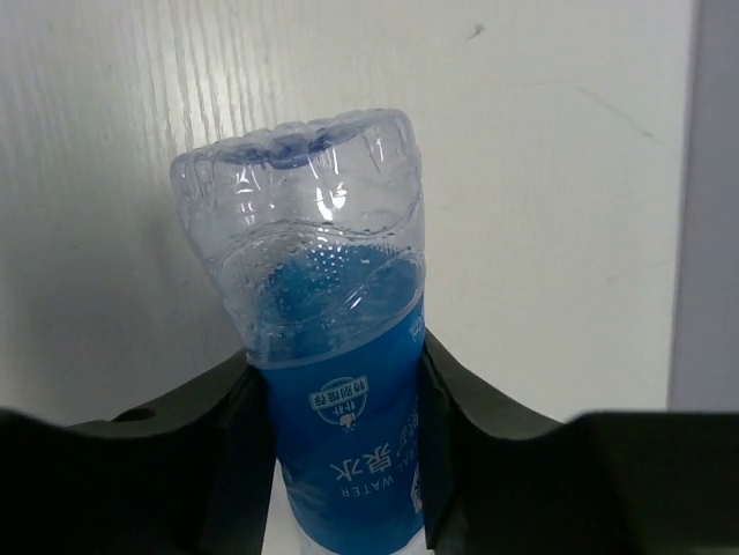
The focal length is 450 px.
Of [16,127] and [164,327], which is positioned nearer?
[16,127]

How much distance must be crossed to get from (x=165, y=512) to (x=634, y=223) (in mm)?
308

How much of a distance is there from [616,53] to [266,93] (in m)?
0.21

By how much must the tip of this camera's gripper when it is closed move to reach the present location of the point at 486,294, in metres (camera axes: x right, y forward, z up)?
(0.070, 0.098, 0.011)

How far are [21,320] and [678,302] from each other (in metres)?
0.38

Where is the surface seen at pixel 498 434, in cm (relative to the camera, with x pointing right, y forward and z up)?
(1.7, 6.1, -2.0)

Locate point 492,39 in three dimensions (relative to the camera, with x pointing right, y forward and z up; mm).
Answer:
(61, 222, 121)

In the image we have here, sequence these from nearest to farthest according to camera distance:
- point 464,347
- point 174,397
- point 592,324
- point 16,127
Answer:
point 174,397 < point 16,127 < point 464,347 < point 592,324

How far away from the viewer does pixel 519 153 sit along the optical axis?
0.788 ft

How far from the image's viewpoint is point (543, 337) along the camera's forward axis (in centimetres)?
27.1

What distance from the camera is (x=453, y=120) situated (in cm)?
22.0

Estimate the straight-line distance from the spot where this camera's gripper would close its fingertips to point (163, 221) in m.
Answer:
0.09

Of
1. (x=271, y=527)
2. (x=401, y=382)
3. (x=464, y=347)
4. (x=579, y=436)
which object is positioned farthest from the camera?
(x=464, y=347)

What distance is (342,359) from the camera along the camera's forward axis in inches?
4.09

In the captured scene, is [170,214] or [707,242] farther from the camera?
[707,242]

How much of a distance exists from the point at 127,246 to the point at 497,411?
0.15m

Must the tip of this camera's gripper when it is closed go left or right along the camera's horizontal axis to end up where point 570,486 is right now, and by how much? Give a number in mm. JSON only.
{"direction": "right", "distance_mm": 25}

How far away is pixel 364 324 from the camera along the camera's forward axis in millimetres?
105

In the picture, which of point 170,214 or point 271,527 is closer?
point 170,214

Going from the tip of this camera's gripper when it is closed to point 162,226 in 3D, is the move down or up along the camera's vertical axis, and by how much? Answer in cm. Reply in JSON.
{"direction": "up", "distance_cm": 3.9}

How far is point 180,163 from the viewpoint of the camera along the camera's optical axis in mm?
165

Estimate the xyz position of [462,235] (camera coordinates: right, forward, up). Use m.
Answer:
(0.048, 0.234, 0.025)

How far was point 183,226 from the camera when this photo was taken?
0.17 meters

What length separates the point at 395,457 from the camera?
0.389 feet

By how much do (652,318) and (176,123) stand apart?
1.041 feet

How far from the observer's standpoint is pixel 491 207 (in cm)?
23.9

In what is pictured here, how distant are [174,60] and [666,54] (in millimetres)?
283
